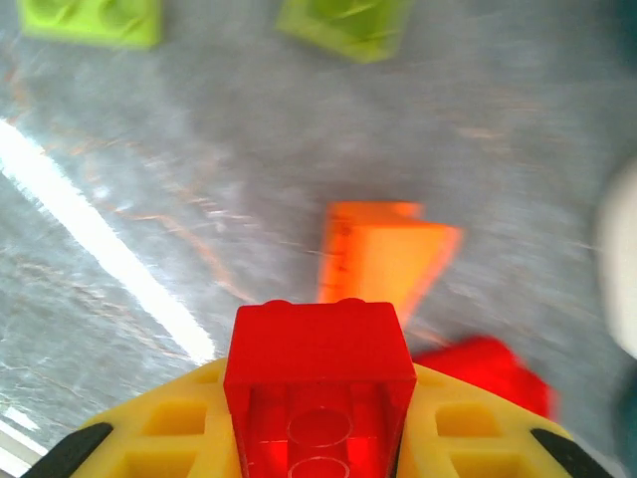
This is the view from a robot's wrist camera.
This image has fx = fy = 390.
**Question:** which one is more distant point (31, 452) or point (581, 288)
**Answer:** Point (581, 288).

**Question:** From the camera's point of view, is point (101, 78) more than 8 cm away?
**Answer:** Yep.

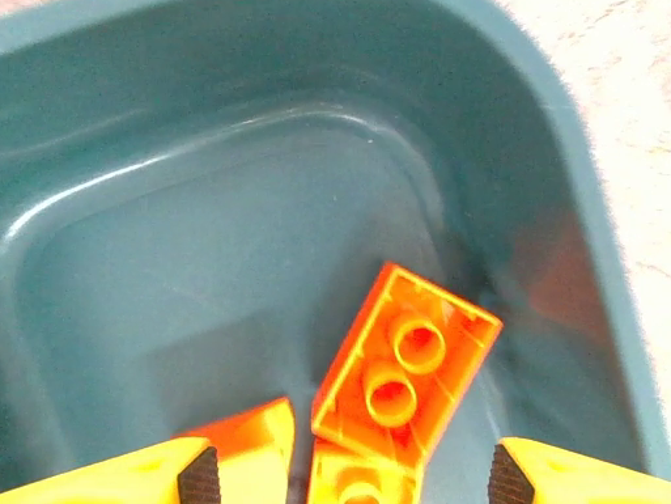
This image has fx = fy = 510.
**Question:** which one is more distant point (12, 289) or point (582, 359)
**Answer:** Point (12, 289).

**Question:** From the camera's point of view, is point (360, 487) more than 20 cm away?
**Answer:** Nope.

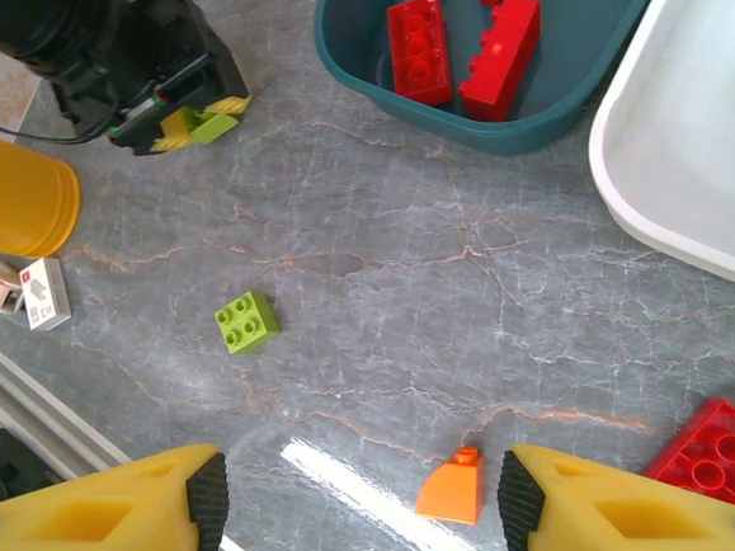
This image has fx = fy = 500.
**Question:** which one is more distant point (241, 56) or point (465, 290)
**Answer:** Point (241, 56).

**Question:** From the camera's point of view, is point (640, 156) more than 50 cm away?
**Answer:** Nope.

